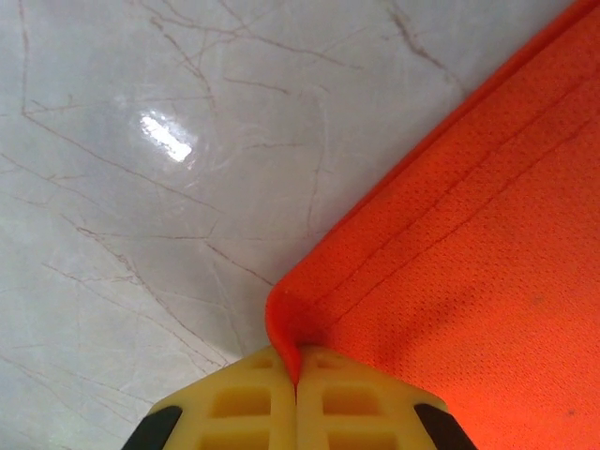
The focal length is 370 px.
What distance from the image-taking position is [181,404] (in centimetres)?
6.4

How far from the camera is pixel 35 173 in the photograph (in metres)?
0.070

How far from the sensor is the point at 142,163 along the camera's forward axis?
68 millimetres

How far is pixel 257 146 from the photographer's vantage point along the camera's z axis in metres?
0.065

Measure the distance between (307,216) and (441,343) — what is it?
0.044 metres

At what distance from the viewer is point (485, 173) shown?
6.4 centimetres

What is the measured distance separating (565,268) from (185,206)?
0.077 meters

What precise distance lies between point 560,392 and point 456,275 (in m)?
0.050

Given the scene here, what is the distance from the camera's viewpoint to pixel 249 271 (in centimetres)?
7.9

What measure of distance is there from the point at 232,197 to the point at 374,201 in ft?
0.088

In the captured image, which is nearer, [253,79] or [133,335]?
[253,79]

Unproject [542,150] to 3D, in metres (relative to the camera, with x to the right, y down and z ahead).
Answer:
(0.042, -0.013, 0.061)

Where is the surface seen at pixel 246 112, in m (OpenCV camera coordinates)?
(-0.008, -0.019, 0.062)

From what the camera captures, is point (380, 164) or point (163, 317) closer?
point (380, 164)

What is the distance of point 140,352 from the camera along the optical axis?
0.095 meters

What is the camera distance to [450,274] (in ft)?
0.244

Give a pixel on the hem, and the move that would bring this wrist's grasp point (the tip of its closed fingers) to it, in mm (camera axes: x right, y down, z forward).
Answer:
[281,319], offset (-4, -15, -11)
